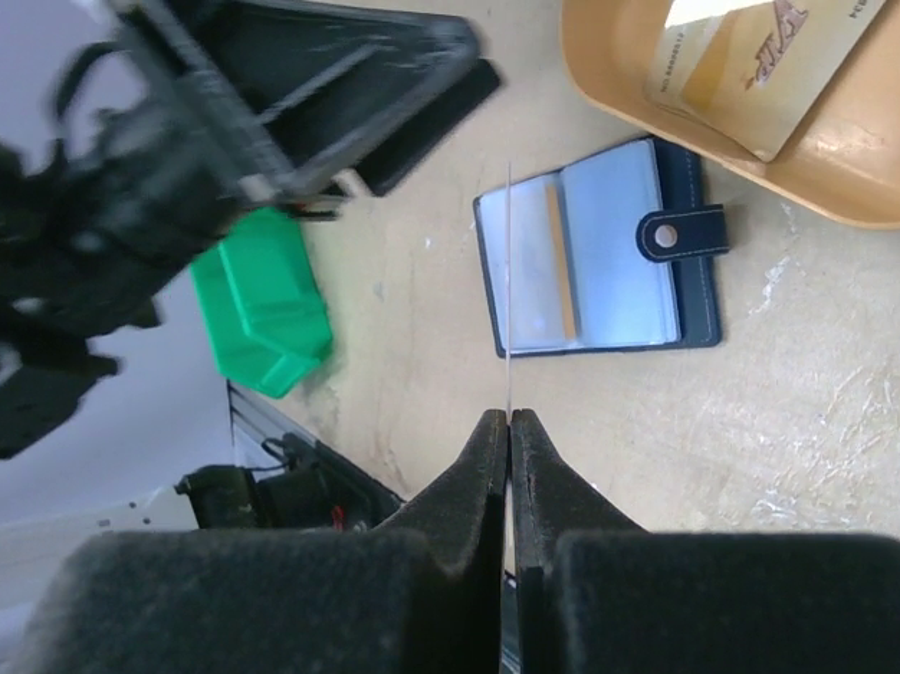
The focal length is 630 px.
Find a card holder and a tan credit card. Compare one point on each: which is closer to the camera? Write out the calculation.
Card holder: at (617, 230), depth ≈ 30.9 cm
Tan credit card: at (752, 53), depth ≈ 24.7 cm
Compare the depths: 24.7 < 30.9
Closer to the camera: tan credit card
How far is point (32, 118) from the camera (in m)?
0.648
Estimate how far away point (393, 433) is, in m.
0.539
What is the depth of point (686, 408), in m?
0.312
